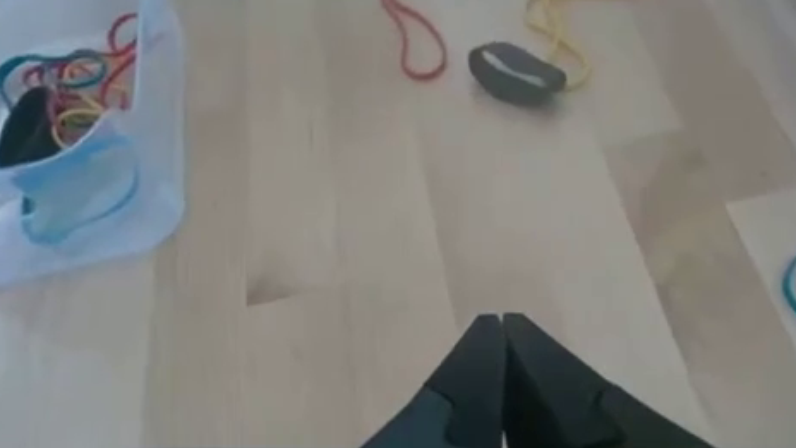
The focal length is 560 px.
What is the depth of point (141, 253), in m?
0.28
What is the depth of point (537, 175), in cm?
28.6
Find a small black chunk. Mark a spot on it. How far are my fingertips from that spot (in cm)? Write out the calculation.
Where the fingertips would meet: at (493, 356), depth ≈ 10.9 cm
Small black chunk: at (518, 76), depth ≈ 30.0 cm
Forward = object depth - fingertip depth = 30.0 - 10.9 = 19.1 cm
Right of the fingertips ≈ 3.2 cm
Down from the fingertips ≈ -11.8 cm
Total distance = √(forward² + right² + down²) = √(19.1² + 3.2² + (-11.8)²) = 22.7 cm
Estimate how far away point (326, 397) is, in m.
0.24
